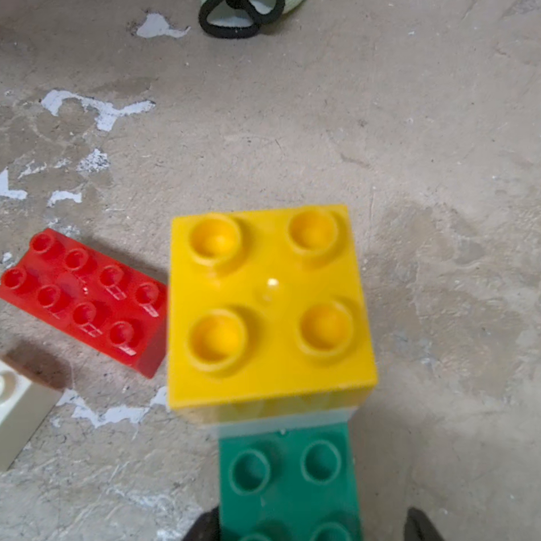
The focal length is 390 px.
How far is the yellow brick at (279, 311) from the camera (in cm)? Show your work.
Actual size ≈ 3.1 cm
Endpoints: (169, 323), (364, 303)
Size in pixels = √((364 − 169)² + (323 − 303)²) = 196 px
Distance = focal length × actual size ÷ size in pixels = 390 × 3.1 ÷ 196 = 6.2 cm
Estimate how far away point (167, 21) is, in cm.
23.2
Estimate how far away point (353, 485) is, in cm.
8.7
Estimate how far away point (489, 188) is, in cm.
19.1
